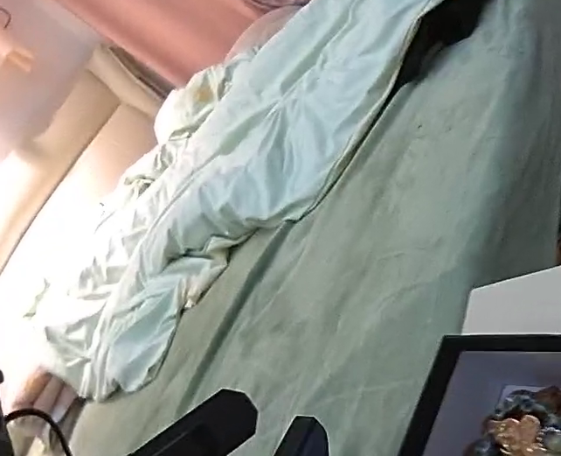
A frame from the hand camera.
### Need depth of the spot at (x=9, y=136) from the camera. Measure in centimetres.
About 216 cm from the camera.

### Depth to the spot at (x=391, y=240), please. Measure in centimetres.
Somewhere near 49 cm.

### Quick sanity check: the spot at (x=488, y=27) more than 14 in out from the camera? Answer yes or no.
Yes

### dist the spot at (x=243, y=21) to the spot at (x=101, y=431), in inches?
About 64 in apart.

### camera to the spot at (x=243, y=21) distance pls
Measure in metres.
That's 2.06 m.

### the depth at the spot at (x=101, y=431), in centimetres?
It's about 98 cm away.

